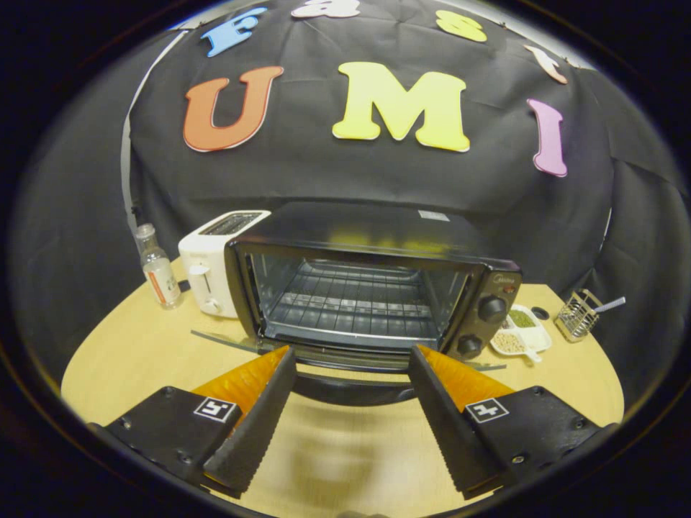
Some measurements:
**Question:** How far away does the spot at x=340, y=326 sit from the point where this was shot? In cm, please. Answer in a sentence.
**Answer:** The depth of the spot at x=340, y=326 is 32.4 centimeters.

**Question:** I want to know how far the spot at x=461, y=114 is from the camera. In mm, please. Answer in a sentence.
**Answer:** The spot at x=461, y=114 has a depth from the camera of 440 millimeters.

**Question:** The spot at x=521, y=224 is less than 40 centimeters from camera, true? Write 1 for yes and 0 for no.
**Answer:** 0

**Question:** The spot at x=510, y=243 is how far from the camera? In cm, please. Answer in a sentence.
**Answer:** Seen from the camera, the spot at x=510, y=243 lies at a depth of 56.8 centimeters.

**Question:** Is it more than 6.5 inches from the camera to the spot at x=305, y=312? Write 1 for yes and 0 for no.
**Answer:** 1

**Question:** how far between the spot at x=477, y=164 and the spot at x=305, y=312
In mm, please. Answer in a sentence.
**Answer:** In the real scene, the spot at x=477, y=164 and the spot at x=305, y=312 are separated by 581 millimeters, point to point.

